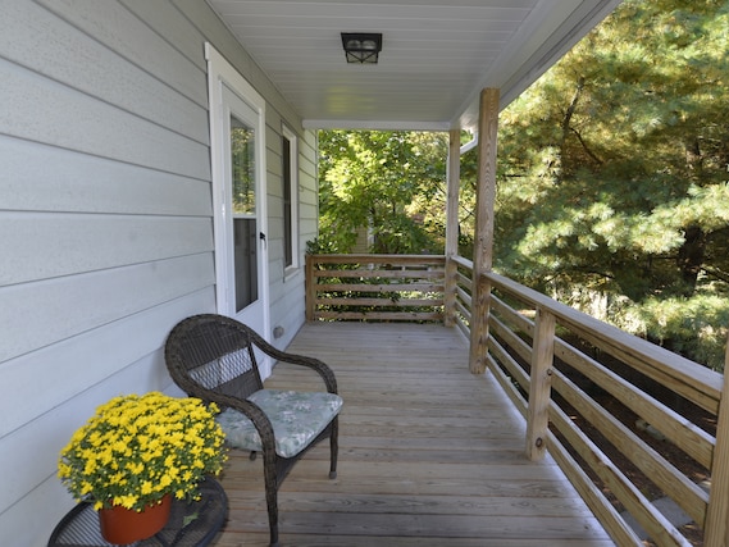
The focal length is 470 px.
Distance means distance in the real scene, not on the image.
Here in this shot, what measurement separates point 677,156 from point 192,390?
627 centimetres

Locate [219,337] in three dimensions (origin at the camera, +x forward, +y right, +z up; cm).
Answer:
(217, -67, -30)

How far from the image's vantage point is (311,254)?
218 inches

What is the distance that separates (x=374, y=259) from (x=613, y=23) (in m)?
4.39

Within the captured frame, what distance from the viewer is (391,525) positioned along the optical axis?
1.82 meters

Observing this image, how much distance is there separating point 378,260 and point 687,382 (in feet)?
14.5

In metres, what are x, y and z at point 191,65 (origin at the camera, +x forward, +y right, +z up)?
(2.12, -0.78, 0.93)

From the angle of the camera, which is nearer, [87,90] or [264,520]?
[87,90]

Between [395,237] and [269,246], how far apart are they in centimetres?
304

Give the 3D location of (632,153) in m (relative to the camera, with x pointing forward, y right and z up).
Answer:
(6.12, 3.58, 1.61)

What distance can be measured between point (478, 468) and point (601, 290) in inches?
212

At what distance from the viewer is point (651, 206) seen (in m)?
5.66

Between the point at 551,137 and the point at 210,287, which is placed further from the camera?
the point at 551,137

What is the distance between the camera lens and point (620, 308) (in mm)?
6321

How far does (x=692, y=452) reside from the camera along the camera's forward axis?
1234mm

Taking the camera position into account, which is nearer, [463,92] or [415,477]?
[415,477]

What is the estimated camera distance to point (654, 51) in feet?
18.4

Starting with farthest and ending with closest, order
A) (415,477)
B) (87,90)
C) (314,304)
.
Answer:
(314,304)
(415,477)
(87,90)

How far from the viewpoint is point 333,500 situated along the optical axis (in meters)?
1.99

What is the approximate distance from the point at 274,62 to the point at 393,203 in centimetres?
355

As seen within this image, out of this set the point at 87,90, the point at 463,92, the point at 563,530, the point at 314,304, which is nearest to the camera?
the point at 87,90

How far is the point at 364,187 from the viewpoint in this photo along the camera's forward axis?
251 inches

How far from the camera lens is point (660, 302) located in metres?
5.67
